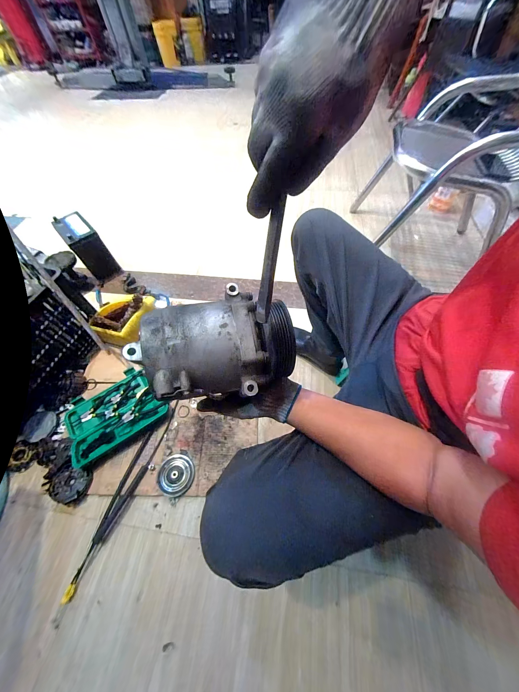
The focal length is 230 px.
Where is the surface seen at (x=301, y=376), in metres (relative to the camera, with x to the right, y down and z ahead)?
(0.153, 0.112, 0.861)

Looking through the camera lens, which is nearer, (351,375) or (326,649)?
(351,375)

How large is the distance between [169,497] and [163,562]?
156 mm

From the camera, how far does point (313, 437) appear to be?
0.330m

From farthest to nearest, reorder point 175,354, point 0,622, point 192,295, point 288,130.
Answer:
1. point 192,295
2. point 0,622
3. point 175,354
4. point 288,130

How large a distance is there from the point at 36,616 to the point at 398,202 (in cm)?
226.4

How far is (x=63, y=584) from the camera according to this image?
61.2 centimetres

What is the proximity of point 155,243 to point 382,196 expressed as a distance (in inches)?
79.98

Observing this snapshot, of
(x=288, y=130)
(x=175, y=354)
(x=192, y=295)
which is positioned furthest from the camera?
(x=192, y=295)

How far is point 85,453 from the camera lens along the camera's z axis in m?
0.732

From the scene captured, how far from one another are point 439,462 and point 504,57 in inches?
110.16

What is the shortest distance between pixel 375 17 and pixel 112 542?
1032mm

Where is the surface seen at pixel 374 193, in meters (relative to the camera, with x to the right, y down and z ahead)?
(0.685, -0.911, 1.397)

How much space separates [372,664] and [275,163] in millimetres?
826

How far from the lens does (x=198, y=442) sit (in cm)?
75.8

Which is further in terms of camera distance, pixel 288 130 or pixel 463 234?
pixel 463 234

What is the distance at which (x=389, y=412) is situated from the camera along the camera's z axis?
0.373 metres

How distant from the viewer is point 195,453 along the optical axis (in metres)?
0.741

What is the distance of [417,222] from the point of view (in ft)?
4.314

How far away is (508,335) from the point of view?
200 millimetres

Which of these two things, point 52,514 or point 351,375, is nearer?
point 351,375

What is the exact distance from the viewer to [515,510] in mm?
151

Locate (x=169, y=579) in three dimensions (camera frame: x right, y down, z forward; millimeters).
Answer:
(-240, 625, 626)
